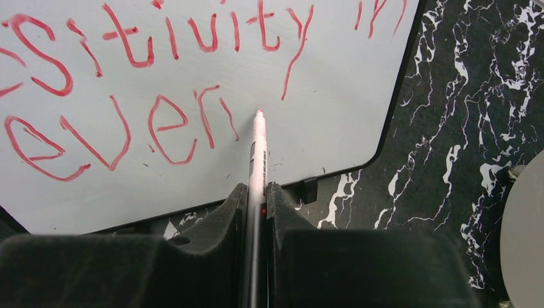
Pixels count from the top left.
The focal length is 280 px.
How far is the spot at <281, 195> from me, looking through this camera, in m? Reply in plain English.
The estimated depth of the spot at <281, 195> from the camera is 0.125 m.

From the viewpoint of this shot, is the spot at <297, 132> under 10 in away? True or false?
True.

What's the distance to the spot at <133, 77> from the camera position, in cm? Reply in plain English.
From where the picture was taken, the spot at <133, 77> is about 15.5 cm away.

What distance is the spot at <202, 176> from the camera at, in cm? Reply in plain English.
The z-distance from the camera to the spot at <202, 176> is 21.5 cm.

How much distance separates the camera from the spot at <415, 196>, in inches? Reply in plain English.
The camera sees the spot at <415, 196> at a depth of 12.1 in.

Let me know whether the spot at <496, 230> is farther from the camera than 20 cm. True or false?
True.

